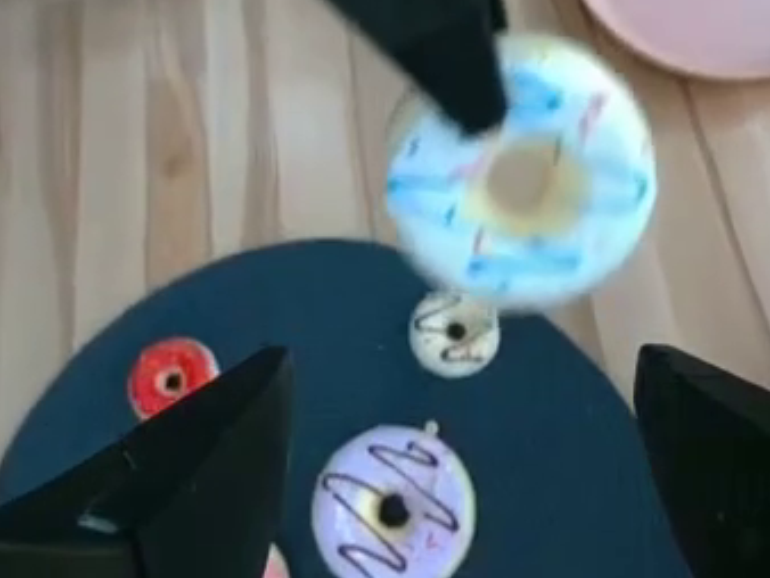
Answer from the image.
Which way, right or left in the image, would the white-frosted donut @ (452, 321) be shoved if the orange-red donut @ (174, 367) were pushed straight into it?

Right

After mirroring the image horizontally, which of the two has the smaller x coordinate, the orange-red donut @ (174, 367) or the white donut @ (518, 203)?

The white donut

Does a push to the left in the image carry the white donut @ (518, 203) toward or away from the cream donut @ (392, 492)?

Toward

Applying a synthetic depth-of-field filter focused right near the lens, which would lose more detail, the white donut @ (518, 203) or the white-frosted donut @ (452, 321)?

The white-frosted donut

